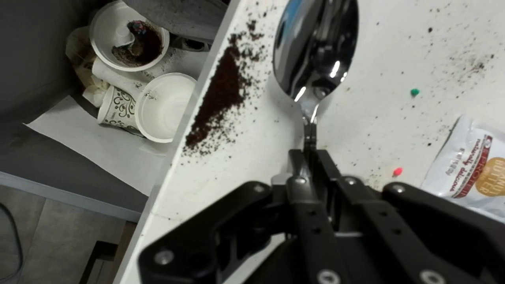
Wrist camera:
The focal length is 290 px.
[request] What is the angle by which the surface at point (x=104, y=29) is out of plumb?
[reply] 35 deg
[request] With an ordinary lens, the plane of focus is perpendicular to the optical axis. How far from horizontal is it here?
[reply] 24 deg
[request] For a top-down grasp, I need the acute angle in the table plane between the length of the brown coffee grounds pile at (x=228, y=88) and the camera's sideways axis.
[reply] 64 deg
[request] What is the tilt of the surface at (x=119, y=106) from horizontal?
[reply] 9 deg
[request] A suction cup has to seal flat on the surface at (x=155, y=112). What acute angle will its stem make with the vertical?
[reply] 31 deg
